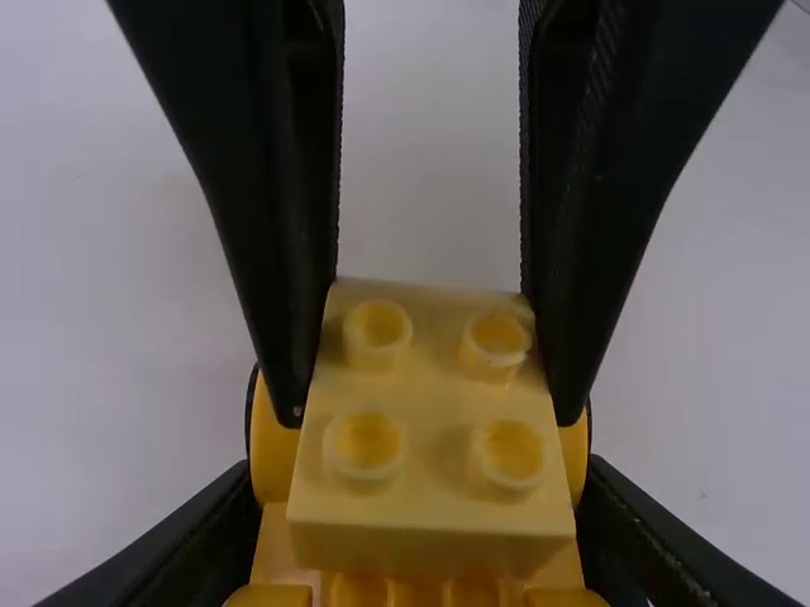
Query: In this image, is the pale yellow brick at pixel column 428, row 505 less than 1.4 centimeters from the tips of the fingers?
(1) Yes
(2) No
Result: 2
